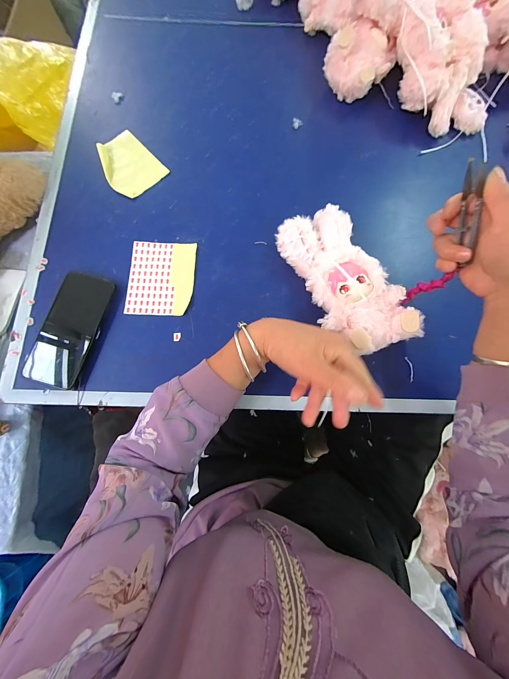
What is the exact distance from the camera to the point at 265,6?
0.51 m

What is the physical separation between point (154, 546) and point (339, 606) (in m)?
0.17

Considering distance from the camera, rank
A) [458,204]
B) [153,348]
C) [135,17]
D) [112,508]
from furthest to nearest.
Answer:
[135,17] → [153,348] → [458,204] → [112,508]

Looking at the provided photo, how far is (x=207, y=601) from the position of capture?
19.1cm

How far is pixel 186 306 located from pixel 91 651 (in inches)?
13.02

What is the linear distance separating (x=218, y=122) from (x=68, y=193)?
0.29m

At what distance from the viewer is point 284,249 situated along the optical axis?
0.38 meters

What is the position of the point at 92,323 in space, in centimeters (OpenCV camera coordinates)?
(-23.1, -2.3, 36.0)

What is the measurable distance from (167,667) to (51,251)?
1.637 ft

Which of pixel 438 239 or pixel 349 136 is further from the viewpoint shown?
pixel 349 136

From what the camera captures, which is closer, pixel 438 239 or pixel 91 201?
pixel 438 239

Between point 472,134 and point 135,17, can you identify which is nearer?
point 472,134

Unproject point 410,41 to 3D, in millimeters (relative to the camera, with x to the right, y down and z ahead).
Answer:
(249, -474, 401)

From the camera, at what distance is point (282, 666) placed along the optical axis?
0.17 meters

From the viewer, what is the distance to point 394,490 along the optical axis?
42.6cm

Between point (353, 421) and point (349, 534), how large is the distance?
0.21 metres

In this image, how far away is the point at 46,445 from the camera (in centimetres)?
39.0

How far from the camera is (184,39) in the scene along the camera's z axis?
1.606ft

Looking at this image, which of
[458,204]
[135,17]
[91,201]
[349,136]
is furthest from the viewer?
[135,17]

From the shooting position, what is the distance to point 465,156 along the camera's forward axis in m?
0.45

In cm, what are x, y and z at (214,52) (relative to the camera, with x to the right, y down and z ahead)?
(-7.8, -55.8, 48.9)

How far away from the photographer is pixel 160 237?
41.0 centimetres

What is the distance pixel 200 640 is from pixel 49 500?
389mm
